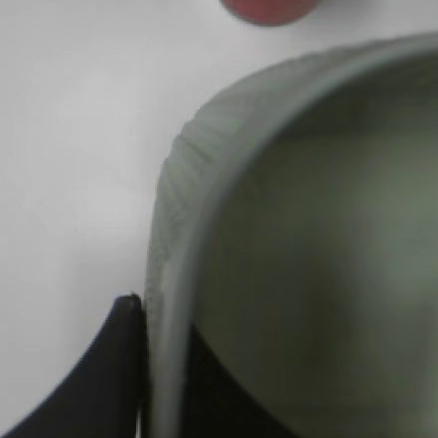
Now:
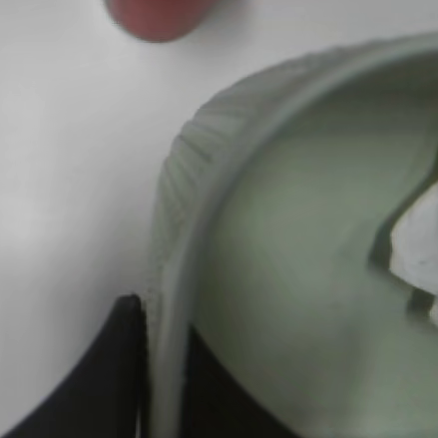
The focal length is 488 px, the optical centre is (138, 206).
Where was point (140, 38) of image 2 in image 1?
[254, 23]
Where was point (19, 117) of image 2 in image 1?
[136, 113]
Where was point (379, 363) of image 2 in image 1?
out of view
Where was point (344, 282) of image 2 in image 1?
out of view
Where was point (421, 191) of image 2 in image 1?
out of view
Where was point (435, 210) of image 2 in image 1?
out of view
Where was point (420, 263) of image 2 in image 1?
out of view
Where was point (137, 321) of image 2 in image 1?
on the gripper
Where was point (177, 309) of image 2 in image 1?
on the gripper
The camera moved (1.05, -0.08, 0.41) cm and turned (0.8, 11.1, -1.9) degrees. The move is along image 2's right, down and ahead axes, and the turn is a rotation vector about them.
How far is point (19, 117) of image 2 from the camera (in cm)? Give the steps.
Same point in image 1: (136, 113)
Lens distortion: small
With the camera's turn undone = (136, 113) rotated by (-0.8, -11.1, 1.9) degrees = (43, 117)
Disparity in x = 43 − 19 = 24 px
Pixels from centre = 43 − 138 = -95 px
Depth = (focal length × move right − pixels from centre × move ahead) / disparity = (488 × 1.05 − (-95) × 0.41) / 24 = (512.4 − (-38.95)) / 24 = 551.35 / 24 = 23.0 cm
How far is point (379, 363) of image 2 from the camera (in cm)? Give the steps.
Same point in image 1: out of view, so can't triangulate
Estimated depth ≈ 17.9 cm
